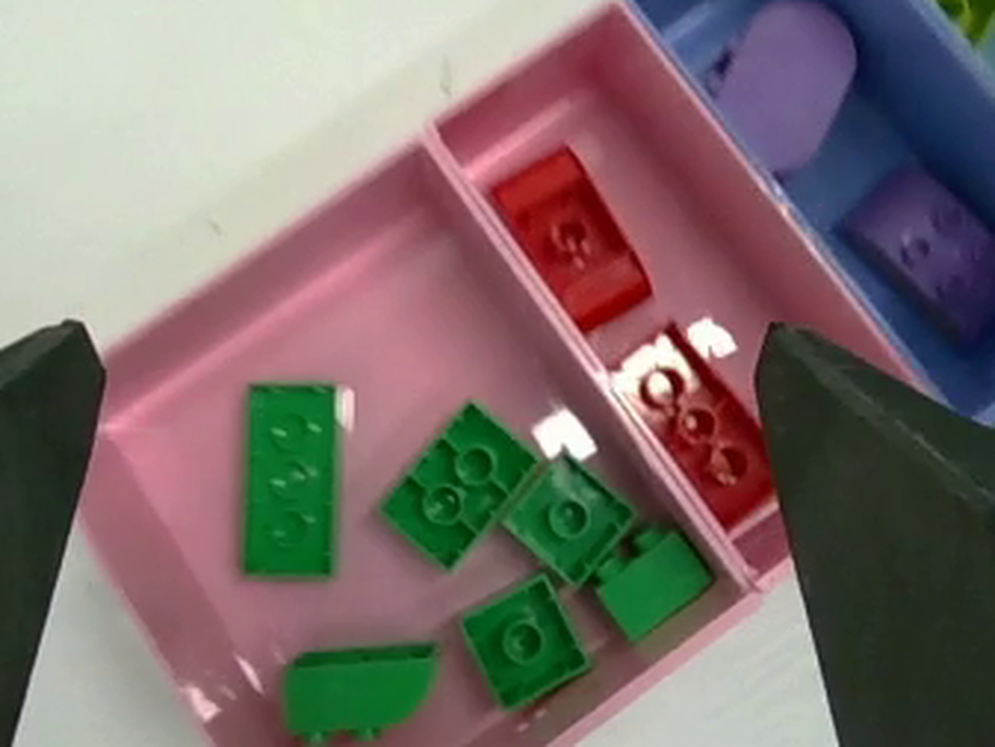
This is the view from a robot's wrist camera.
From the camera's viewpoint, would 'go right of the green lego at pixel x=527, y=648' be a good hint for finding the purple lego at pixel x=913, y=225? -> Yes.
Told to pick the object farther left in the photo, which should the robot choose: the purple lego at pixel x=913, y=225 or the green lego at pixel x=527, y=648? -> The green lego.
